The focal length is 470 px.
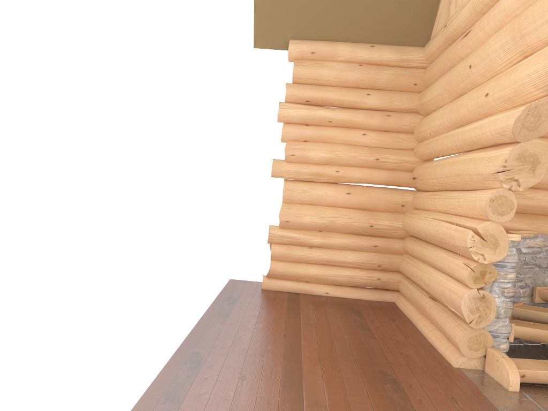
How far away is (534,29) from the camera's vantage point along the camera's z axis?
413 centimetres

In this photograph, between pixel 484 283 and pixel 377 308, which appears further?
pixel 377 308

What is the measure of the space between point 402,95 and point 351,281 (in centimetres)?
331

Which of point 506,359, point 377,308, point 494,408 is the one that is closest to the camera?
point 494,408

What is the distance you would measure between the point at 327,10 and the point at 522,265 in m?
4.92

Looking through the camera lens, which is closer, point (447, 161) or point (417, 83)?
point (447, 161)

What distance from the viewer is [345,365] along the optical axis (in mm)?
4966

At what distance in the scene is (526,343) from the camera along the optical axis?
6.33 m

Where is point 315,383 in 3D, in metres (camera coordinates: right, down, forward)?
(0.39, 1.66, 4.41)

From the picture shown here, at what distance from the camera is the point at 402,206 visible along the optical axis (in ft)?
26.9

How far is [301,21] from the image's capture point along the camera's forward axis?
7.99 meters

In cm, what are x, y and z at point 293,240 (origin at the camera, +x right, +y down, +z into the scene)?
(34, 61, 829)

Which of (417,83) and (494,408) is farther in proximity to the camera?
(417,83)

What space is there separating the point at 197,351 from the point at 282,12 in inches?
223

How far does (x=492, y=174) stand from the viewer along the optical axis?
4944 millimetres

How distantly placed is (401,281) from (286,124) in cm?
336

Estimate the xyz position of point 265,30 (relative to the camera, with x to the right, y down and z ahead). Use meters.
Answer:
(-0.15, -3.00, 8.13)

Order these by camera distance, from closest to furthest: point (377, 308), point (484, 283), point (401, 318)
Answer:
1. point (484, 283)
2. point (401, 318)
3. point (377, 308)

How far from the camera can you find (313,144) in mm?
8223

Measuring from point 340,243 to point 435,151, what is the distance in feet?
7.49

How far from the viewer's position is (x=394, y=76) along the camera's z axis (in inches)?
315

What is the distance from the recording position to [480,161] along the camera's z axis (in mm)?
5266

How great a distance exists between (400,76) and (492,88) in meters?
3.30
